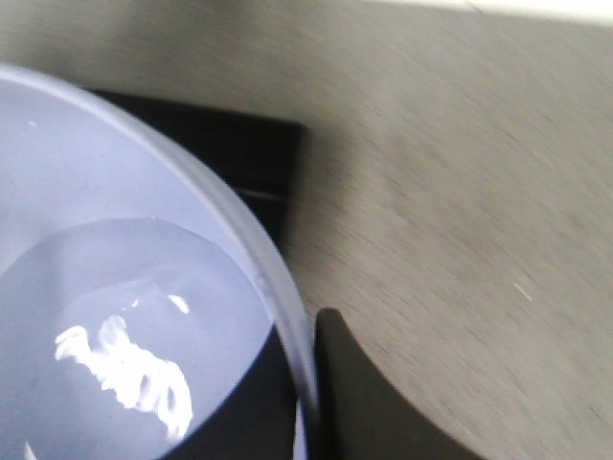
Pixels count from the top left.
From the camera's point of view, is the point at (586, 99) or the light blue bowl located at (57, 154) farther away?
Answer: The point at (586, 99).
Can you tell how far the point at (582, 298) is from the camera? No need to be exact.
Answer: 30 centimeters.
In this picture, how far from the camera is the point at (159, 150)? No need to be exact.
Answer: 12 centimeters.
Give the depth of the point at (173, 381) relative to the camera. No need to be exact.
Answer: 15 centimeters.
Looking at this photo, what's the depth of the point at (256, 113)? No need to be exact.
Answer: 35 centimeters.
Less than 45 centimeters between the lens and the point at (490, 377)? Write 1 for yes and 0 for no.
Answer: 1
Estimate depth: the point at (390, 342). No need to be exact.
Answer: 30 centimeters.
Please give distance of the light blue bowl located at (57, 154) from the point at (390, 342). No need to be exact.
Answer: 23 centimeters.
